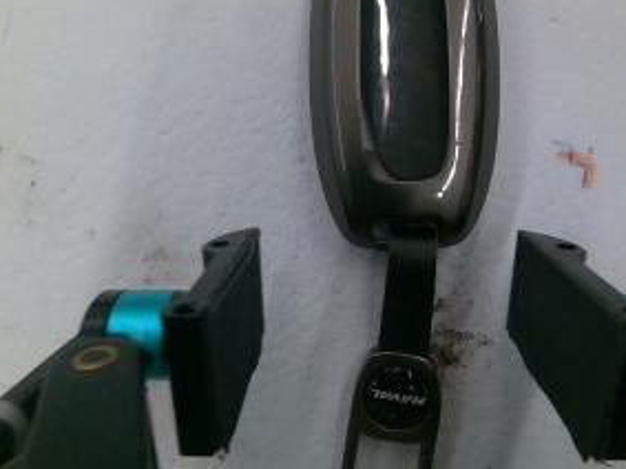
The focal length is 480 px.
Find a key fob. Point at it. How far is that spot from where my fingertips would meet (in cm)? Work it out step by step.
Where the fingertips would meet: pixel (381, 273), depth ≈ 11.4 cm
Key fob: pixel (408, 98), depth ≈ 10.1 cm
Forward = object depth - fingertip depth = 10.1 - 11.4 = -1.3 cm
Right of the fingertips ≈ 0.5 cm
Down from the fingertips ≈ -3.8 cm
Distance = √(forward² + right² + down²) = √((-1.3)² + 0.5² + (-3.8)²) = 4.0 cm
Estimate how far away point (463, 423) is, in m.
0.119
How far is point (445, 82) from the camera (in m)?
0.100
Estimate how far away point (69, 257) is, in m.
0.128
